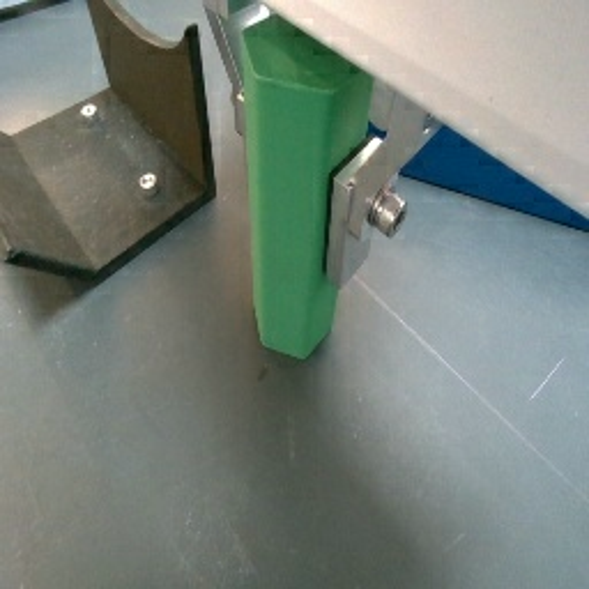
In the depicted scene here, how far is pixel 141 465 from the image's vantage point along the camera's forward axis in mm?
143

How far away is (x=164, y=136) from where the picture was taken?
8.85 inches

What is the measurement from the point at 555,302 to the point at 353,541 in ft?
0.482

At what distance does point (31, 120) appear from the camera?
0.816 ft

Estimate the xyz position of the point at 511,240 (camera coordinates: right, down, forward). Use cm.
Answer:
(13.2, -2.4, 21.0)

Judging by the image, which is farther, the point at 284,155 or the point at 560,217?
the point at 560,217

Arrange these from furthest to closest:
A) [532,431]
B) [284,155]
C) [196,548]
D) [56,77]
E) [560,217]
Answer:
[56,77] → [560,217] → [532,431] → [196,548] → [284,155]

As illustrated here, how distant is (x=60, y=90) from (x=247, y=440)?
0.828 ft

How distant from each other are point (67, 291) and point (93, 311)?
1.9cm

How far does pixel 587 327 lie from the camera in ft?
0.598

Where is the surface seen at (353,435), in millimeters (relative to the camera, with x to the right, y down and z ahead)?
(28, 45, 152)

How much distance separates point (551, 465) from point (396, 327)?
0.248 ft

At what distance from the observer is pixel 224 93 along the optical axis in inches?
10.79

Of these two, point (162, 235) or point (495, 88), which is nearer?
point (495, 88)

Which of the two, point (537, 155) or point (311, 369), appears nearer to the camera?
point (537, 155)

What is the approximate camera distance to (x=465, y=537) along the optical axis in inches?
5.30

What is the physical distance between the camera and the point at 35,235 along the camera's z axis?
0.165 metres

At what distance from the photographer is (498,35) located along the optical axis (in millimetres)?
62

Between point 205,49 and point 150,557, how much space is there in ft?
0.954

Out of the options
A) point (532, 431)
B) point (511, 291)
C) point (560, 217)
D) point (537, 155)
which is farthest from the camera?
point (560, 217)

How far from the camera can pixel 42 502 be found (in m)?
0.135

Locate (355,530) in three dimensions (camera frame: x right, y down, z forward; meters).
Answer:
(0.025, 0.067, 0.135)

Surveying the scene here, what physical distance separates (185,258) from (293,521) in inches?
4.50
